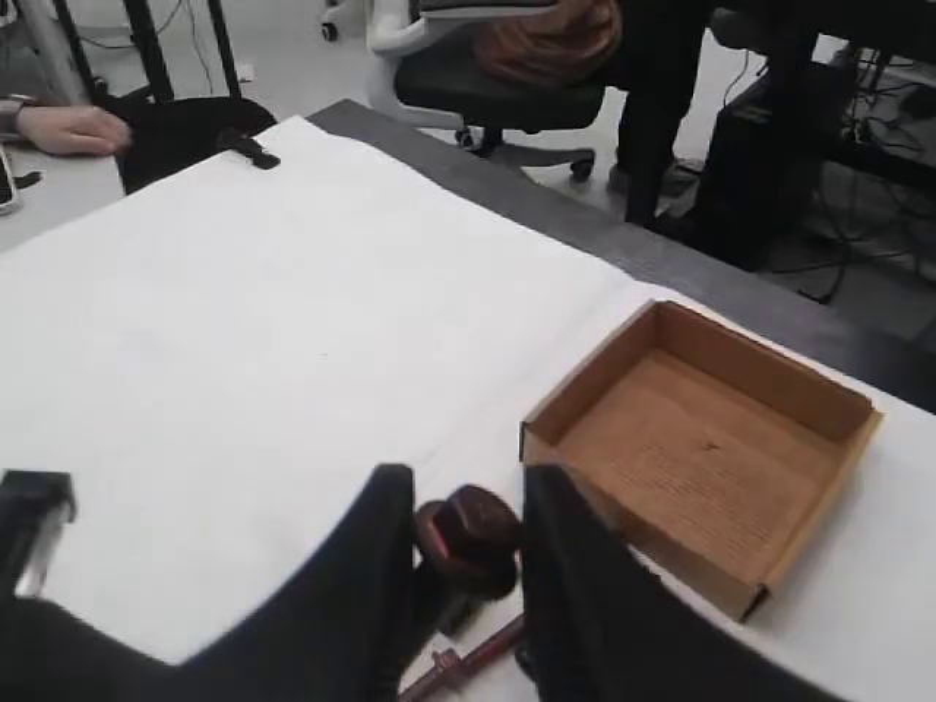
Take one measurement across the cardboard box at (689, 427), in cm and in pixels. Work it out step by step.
True span ≈ 15.7 cm
Edges: (589, 354), (822, 524)
Span in the image = √((822 - 589)² + (524 - 354)²) = 288 px
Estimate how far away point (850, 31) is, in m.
1.105
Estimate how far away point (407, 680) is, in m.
0.349
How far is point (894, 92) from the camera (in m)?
2.323
